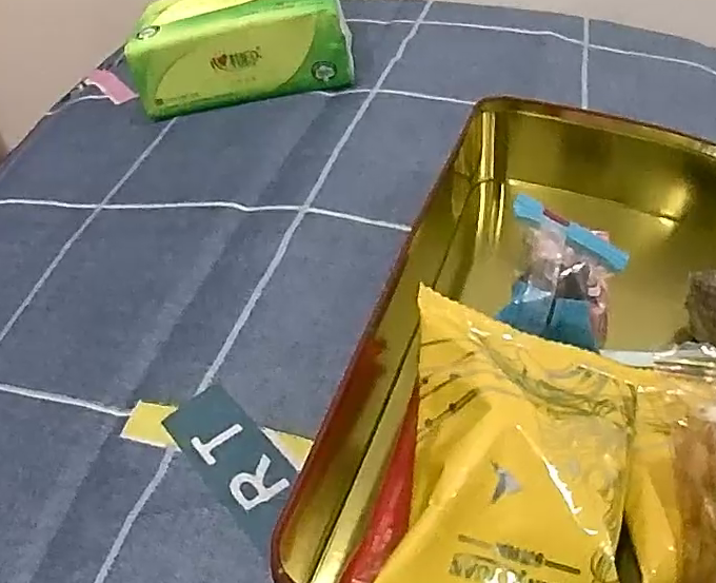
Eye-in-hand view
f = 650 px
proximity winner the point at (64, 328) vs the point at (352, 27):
point at (64, 328)
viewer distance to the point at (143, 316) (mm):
275
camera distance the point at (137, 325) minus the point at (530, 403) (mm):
116
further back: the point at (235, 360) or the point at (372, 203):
point at (372, 203)
